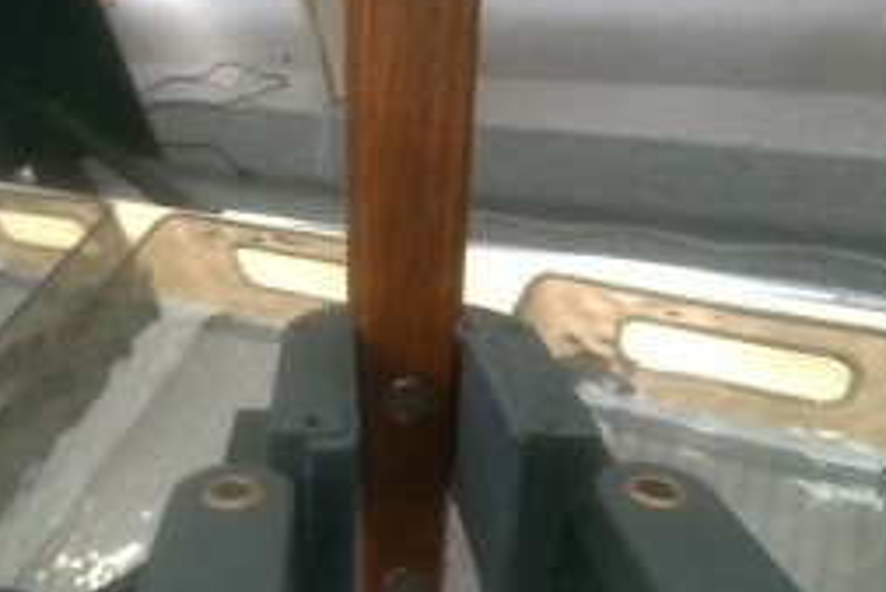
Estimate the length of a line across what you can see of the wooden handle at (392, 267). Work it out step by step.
Actual span ≈ 1.2 cm
Edge pixels: (351, 267), (460, 267)
Apparent span = 460 − 351 = 109 px
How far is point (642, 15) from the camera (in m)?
1.80
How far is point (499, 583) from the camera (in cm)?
7.4
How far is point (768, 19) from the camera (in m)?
1.69
